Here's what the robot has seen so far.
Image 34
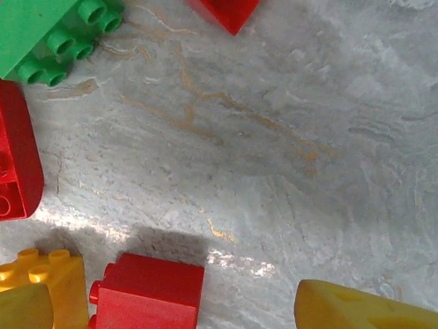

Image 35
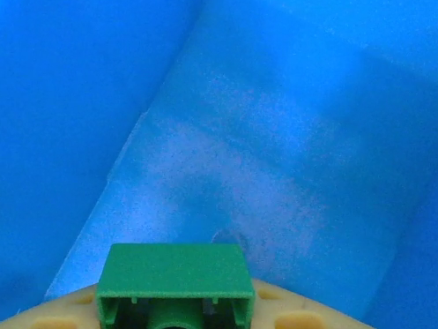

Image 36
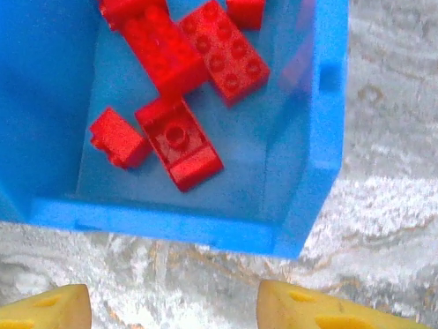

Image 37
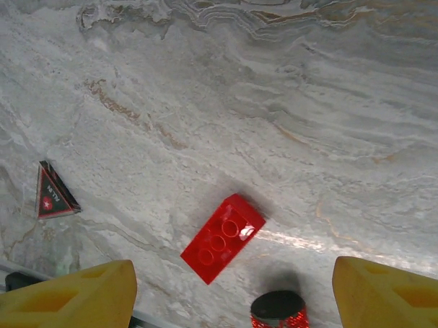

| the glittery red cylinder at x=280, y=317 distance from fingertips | 10.8 cm |
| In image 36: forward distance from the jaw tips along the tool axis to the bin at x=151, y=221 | 7.8 cm |
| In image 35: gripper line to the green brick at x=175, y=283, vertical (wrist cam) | up 2.3 cm |
